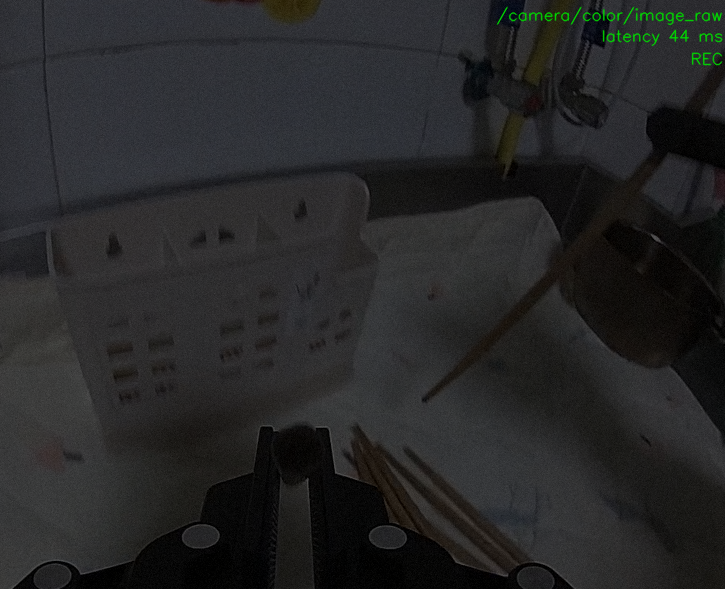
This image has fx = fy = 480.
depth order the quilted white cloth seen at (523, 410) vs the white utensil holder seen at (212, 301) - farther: quilted white cloth
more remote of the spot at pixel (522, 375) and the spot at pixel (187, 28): spot at pixel (522, 375)
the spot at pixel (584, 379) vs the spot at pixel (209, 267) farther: spot at pixel (584, 379)
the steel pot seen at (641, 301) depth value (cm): 41.5
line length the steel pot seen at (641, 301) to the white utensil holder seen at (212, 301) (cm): 39.6
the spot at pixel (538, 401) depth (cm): 38.2
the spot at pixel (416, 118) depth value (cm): 43.4
